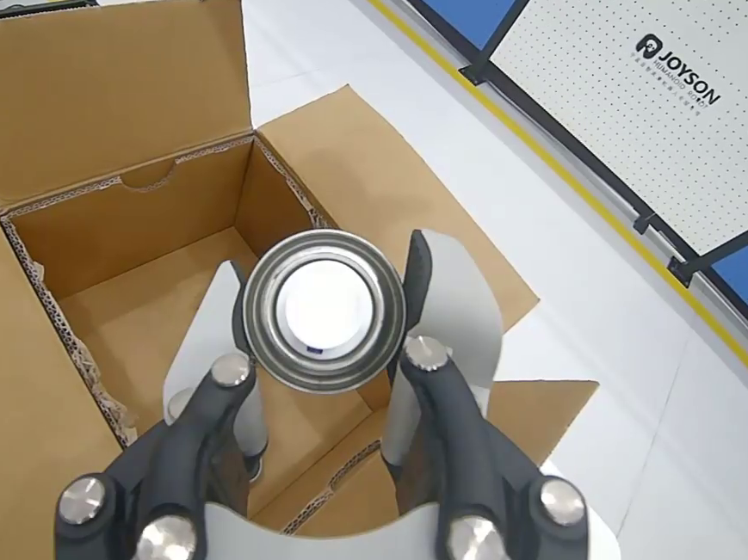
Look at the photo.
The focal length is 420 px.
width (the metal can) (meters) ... 0.041
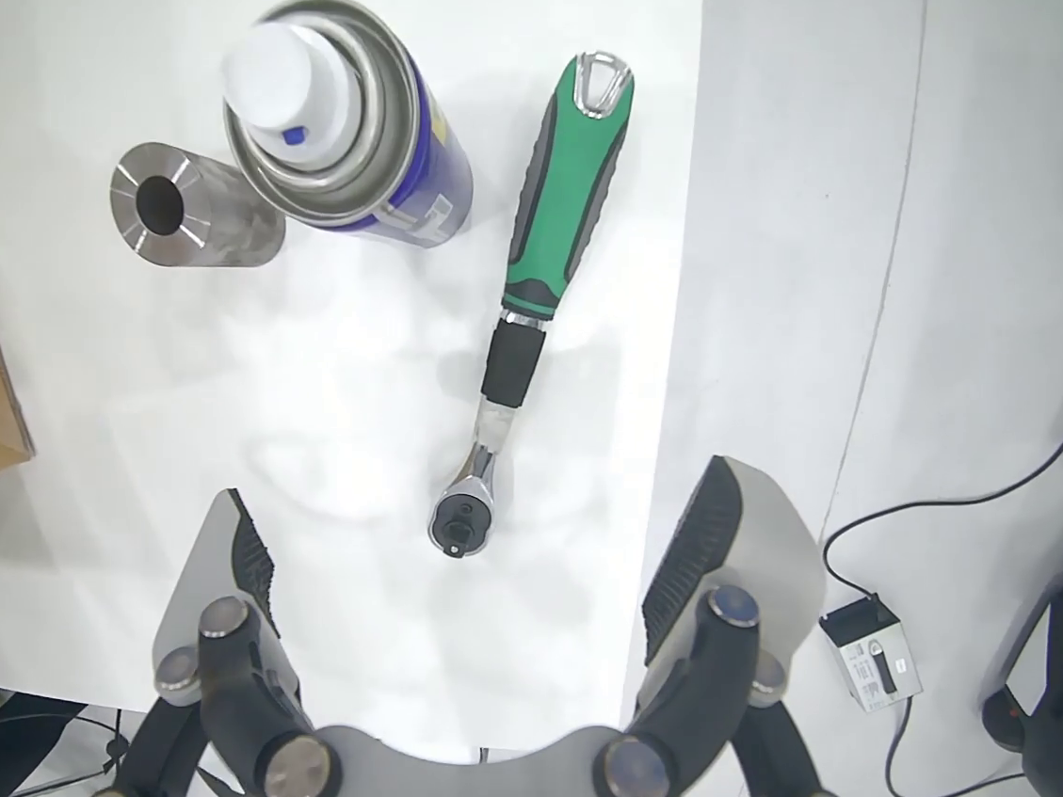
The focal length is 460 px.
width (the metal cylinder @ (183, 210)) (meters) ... 0.039
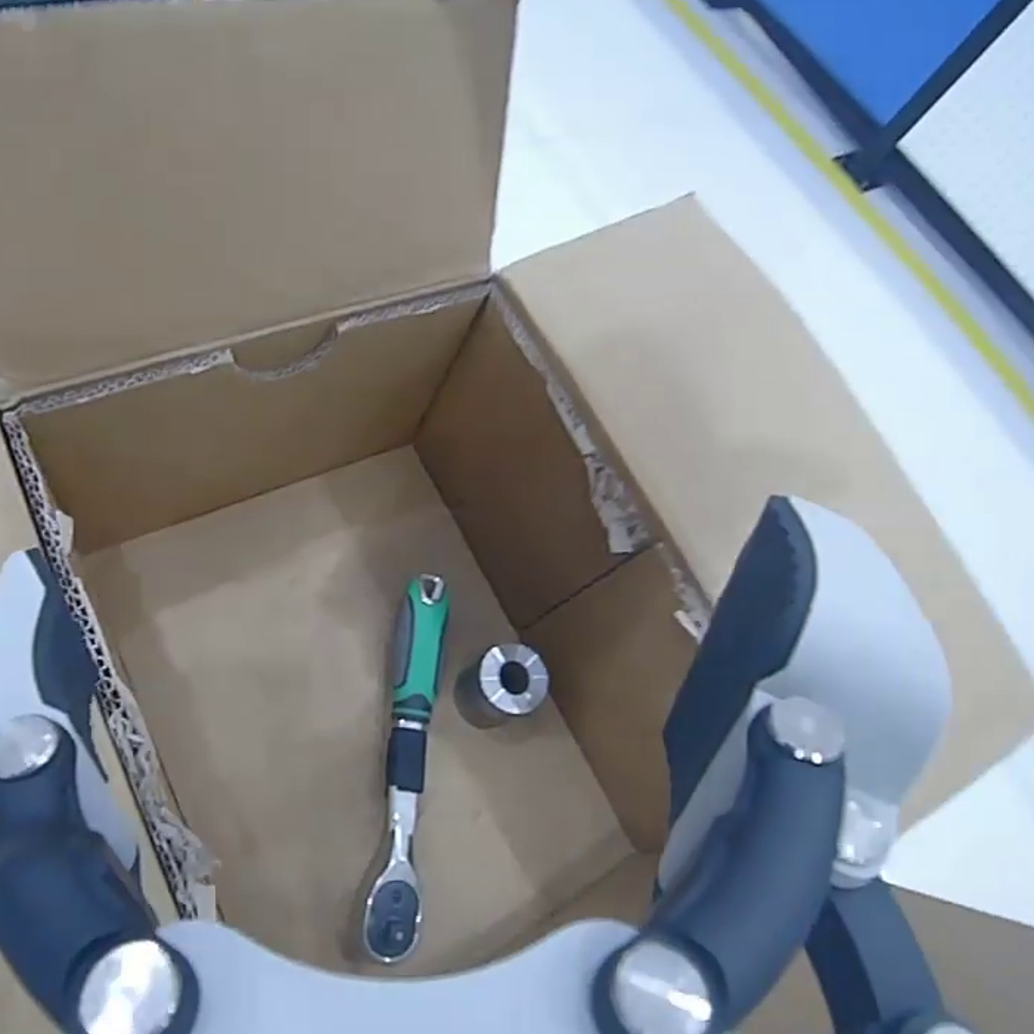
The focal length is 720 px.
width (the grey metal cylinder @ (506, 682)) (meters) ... 0.037
